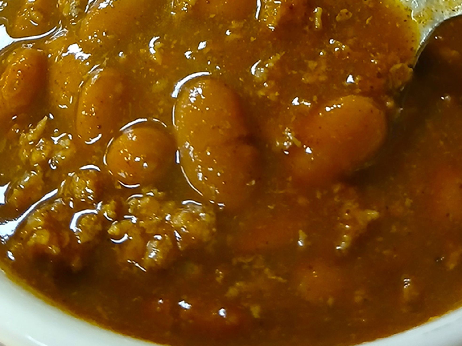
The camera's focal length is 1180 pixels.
Question: How big is the pinto bean at (215,141) along its longest side?
[A] 29 millimetres [B] 16 millimetres
Answer: B

Question: Before I do anything, I need to know how wide the pinto bean at (215,141) is. A rough figure will do.
Answer: 9 millimetres.

